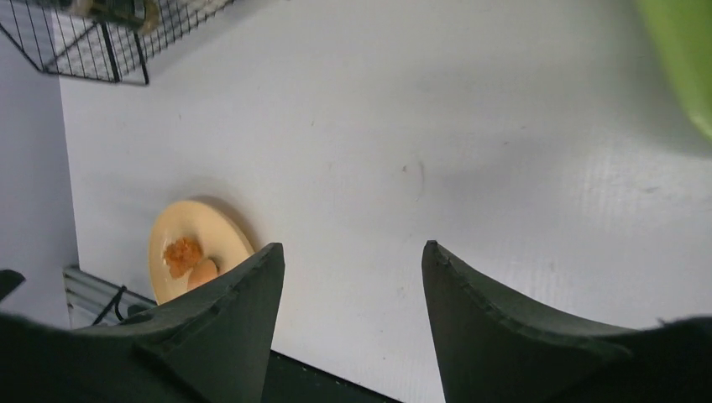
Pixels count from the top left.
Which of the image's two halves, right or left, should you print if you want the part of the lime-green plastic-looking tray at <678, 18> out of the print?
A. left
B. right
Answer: A. left
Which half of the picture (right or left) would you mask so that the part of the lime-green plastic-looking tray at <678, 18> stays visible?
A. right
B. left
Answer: B. left
